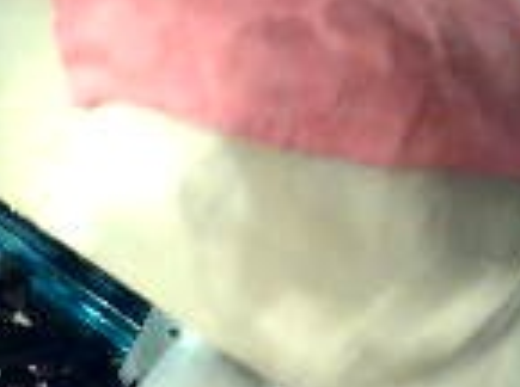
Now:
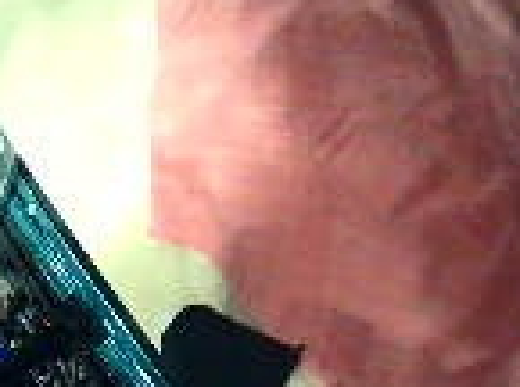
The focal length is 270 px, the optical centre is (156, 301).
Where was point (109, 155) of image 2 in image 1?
out of view
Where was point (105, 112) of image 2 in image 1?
out of view
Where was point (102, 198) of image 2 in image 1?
out of view
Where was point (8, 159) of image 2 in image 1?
out of view
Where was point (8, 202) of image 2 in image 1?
out of view
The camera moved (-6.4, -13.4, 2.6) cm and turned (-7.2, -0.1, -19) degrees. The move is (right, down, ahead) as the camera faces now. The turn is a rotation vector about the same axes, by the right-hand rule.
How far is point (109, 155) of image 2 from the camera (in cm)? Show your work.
Same point in image 1: out of view, so can't triangulate
Depth ≈ 11.6 cm
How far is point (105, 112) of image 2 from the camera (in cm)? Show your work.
Same point in image 1: out of view, so can't triangulate
Depth ≈ 10.8 cm
